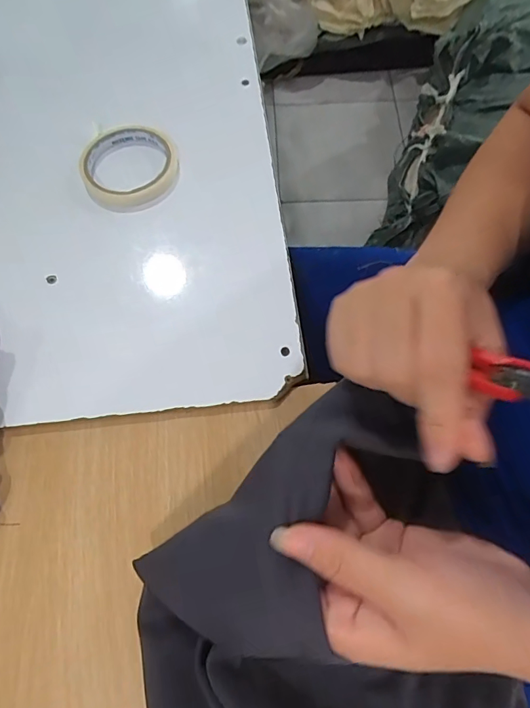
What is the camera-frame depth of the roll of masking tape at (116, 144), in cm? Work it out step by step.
Edge pixels: (79, 167), (179, 167)
Physical size parallel to the image plane ≈ 9.8 cm
Size in pixels = 179 − 79 = 100 px
Focal length ≈ 460 px
Depth = focal length × physical size / size in pixels = 460 × 9.8 / 100 = 45.1 cm
